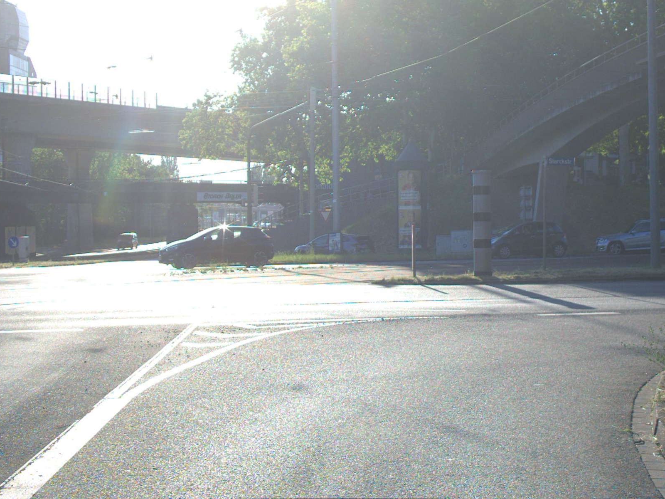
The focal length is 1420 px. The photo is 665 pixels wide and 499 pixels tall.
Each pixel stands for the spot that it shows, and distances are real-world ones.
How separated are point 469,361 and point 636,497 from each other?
7.34 m

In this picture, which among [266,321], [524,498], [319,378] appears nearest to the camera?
[524,498]

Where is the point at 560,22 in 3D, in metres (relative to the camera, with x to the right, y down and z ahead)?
(11.70, -11.55, 72.82)

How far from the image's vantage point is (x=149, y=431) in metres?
10.3

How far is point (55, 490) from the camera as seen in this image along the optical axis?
8048mm

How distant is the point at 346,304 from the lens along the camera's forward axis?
24.8 m

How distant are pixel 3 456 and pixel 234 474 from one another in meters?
1.64

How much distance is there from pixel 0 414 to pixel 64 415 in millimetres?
495

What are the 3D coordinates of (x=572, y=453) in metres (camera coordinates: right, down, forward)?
(1.60, 1.35, 9.46)

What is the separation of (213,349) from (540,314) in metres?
7.61

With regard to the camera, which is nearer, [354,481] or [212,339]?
[354,481]

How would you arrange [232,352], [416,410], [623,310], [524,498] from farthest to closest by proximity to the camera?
[623,310]
[232,352]
[416,410]
[524,498]

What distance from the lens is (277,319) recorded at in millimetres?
21474

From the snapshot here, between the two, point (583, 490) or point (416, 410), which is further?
point (416, 410)

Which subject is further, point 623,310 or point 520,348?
point 623,310

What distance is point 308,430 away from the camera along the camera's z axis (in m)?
10.3

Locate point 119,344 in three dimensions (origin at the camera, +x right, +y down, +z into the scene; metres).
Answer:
(-2.58, 1.15, 17.30)

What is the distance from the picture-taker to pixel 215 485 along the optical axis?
27.0 ft

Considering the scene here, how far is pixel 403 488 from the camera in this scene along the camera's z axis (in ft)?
27.1

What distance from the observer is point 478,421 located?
10991 millimetres

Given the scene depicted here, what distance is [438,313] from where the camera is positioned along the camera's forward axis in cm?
2270

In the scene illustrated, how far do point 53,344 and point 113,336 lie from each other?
1.39 metres

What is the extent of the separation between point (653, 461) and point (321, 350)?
7.80 m
